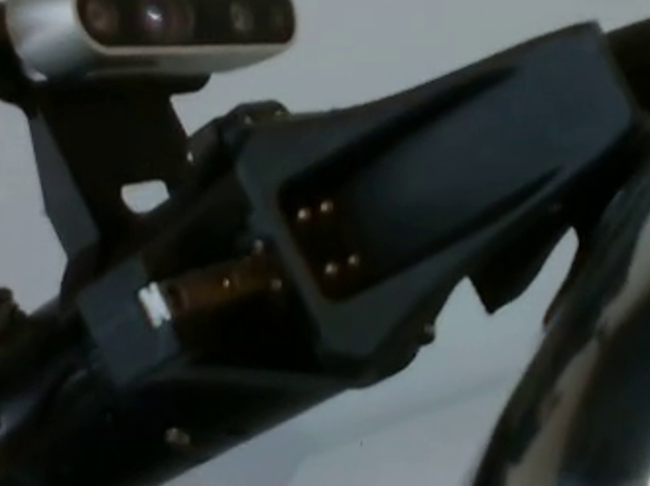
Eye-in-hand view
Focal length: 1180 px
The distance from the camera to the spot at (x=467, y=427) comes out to 1.080 metres.
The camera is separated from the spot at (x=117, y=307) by 0.221 metres.
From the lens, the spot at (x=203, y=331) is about 0.221 metres away.
